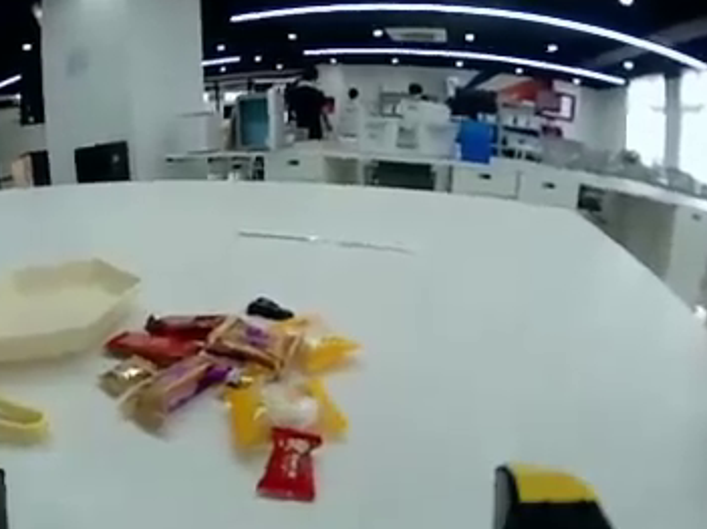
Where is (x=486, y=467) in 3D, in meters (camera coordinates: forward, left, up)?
(0.228, -0.087, -0.119)

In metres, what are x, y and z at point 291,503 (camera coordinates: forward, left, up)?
(0.194, 0.027, -0.125)

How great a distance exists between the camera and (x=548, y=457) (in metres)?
0.23

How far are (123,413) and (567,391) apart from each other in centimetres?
33.7

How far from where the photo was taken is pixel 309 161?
2.55m

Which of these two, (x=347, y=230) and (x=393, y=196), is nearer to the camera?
(x=347, y=230)

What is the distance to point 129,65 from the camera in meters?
2.51

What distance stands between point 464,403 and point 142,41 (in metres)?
3.33

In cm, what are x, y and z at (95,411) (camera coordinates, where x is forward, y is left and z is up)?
(23.9, 17.3, -10.3)

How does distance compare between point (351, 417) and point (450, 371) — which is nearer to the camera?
point (351, 417)

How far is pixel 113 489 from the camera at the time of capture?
18.0 cm

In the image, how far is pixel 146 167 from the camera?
283.0 centimetres

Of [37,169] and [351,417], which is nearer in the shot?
[351,417]

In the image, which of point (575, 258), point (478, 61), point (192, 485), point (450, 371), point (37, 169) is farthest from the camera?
point (478, 61)

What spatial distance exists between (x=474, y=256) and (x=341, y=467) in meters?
0.47

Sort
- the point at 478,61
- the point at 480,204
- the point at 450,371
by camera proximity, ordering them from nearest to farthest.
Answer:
the point at 450,371, the point at 480,204, the point at 478,61

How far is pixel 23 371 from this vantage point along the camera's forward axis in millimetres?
264

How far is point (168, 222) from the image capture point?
76.2 centimetres

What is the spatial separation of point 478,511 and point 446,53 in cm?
644.5

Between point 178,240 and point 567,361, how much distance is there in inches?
22.96

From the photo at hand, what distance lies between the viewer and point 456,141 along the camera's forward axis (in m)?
2.55

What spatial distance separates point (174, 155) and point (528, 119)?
421.0 centimetres

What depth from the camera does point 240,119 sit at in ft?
8.69
